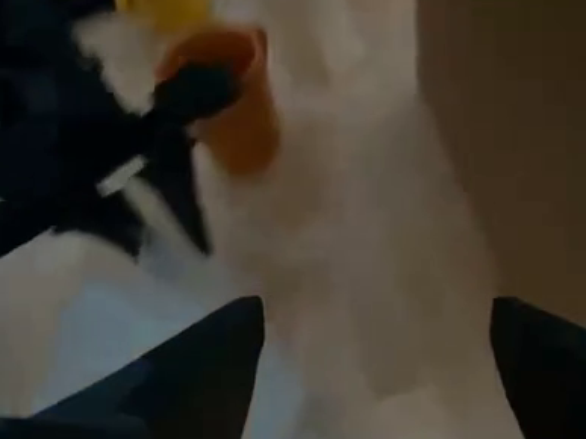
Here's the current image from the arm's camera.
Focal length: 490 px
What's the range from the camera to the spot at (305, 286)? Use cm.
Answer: Somewhere near 39.6 cm.
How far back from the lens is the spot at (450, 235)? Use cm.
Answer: That's 39.1 cm.
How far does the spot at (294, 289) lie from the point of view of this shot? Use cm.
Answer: I'd say 39.8 cm.
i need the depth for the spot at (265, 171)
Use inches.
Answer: Depth: 18.6 in.
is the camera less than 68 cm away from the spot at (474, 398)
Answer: Yes.
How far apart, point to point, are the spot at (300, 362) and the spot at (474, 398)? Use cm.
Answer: Just about 12.5 cm.
